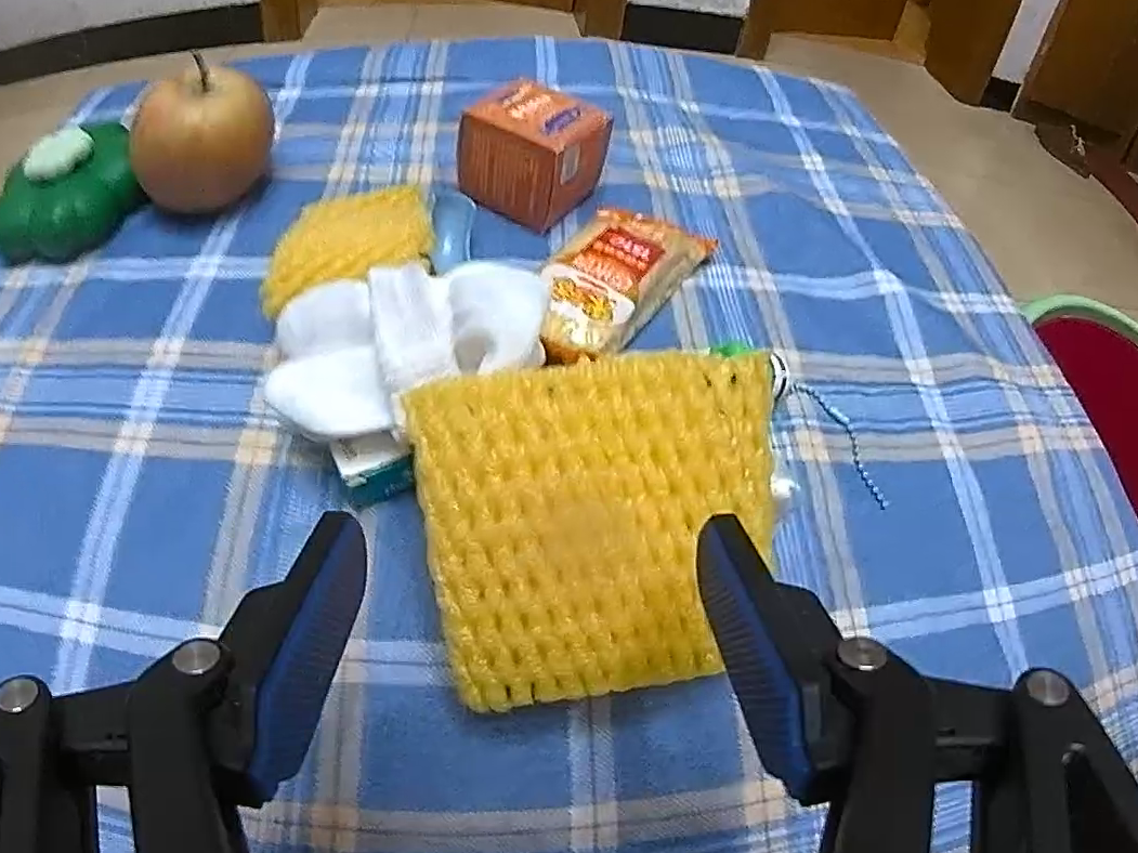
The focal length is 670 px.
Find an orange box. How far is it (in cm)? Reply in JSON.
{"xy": [534, 153], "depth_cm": 25.5}
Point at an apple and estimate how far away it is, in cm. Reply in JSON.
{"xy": [204, 142], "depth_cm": 24.2}
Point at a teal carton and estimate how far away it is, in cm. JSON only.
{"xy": [375, 472], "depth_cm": 18.3}
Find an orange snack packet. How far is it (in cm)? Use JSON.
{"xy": [620, 283], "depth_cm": 23.4}
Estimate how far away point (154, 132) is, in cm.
23.6
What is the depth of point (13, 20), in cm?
133.8
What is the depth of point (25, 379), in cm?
20.6
